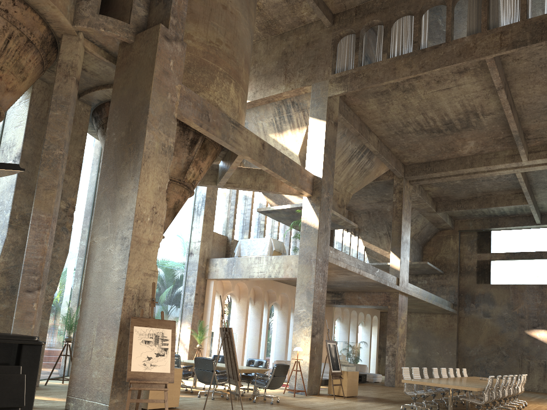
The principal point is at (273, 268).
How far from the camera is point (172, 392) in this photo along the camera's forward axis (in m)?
8.47

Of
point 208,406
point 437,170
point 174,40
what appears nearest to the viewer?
point 174,40

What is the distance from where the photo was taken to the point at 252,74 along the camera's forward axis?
52.9 feet

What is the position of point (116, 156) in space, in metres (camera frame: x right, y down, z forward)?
(-2.65, -1.90, 7.95)

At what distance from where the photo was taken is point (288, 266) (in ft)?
47.0

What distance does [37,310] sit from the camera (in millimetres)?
7536

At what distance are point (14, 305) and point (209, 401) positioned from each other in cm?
447

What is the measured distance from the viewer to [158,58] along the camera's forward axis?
7.86 m

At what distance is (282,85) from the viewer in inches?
601

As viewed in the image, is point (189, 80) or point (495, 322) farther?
point (495, 322)

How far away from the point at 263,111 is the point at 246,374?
9168mm

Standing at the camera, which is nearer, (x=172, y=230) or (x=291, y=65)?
(x=291, y=65)

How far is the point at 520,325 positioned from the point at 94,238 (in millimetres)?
23904

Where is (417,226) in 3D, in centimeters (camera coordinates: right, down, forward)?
(800, -235, 2601)

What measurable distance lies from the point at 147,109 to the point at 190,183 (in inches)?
147

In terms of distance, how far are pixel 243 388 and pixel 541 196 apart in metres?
18.6

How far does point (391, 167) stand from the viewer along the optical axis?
19.2 meters

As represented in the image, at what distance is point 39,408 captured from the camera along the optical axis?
744cm

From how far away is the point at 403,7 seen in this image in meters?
13.3

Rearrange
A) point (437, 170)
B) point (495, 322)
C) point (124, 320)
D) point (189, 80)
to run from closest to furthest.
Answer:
point (124, 320)
point (189, 80)
point (437, 170)
point (495, 322)

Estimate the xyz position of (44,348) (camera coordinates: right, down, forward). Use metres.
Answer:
(-4.93, 1.72, 10.09)

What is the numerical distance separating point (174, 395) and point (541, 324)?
2253 cm

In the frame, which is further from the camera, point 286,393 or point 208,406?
point 286,393
